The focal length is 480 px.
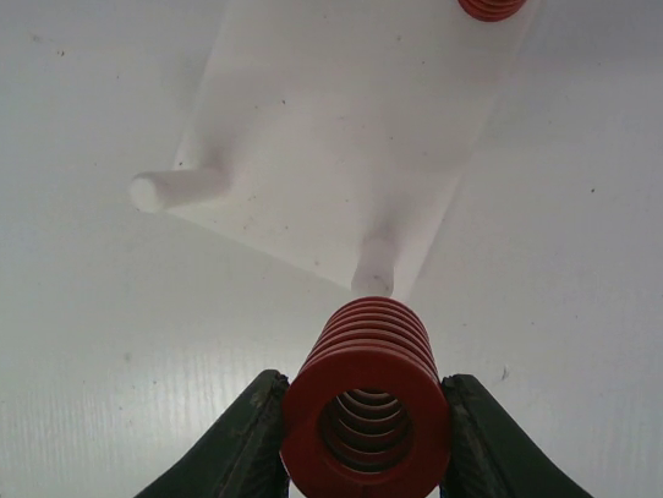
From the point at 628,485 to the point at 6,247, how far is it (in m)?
0.33

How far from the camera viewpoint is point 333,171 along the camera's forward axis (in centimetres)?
21.7

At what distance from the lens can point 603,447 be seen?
0.23 m

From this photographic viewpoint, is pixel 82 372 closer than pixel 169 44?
No

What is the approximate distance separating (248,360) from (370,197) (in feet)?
0.33

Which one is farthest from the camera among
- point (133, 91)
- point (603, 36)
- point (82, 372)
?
point (82, 372)

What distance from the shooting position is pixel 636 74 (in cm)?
20.1

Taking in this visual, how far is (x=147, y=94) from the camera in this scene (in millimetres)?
224

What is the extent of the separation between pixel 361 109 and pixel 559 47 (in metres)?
0.09

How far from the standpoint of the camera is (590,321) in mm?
221

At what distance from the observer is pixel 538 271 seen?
0.22m

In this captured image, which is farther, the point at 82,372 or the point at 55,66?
the point at 82,372

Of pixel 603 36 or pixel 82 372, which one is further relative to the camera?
pixel 82 372

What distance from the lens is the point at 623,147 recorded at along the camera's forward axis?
207 millimetres

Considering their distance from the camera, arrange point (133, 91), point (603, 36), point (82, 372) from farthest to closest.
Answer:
point (82, 372) → point (133, 91) → point (603, 36)

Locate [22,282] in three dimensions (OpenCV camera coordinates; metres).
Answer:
(-0.155, 0.016, 0.246)

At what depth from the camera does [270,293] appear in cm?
23.4

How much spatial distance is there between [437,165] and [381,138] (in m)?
0.03

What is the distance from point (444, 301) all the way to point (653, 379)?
0.354ft

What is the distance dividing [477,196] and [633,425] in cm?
13.7

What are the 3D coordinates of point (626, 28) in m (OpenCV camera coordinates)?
(0.129, -0.096, 0.198)

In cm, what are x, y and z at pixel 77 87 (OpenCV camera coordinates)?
(-11.9, -7.6, 22.7)

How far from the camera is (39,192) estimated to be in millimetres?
237
